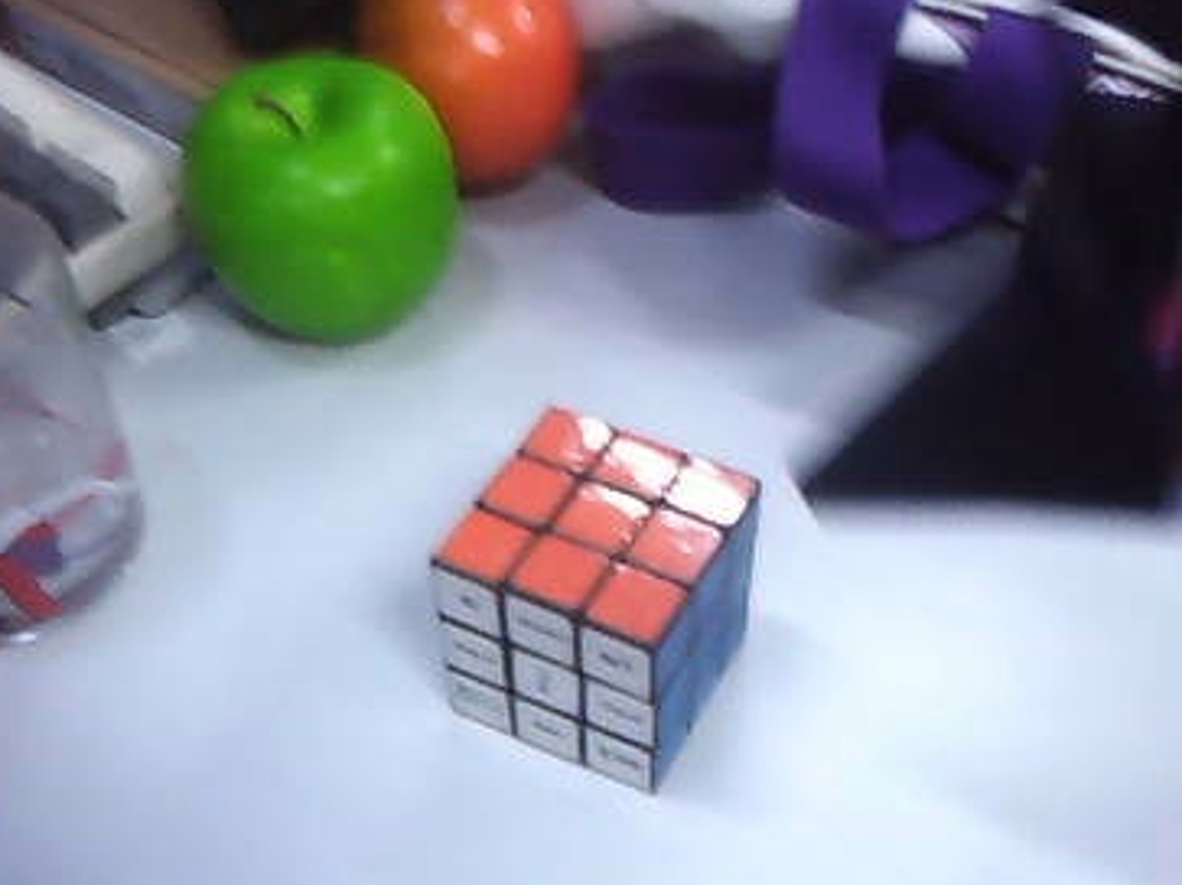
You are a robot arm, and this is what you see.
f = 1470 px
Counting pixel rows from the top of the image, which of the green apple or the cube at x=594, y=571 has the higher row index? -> the cube
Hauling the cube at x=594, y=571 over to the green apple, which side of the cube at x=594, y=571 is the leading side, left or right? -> left
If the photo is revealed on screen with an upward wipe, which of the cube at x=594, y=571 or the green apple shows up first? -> the cube
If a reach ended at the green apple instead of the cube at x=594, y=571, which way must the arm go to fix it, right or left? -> right
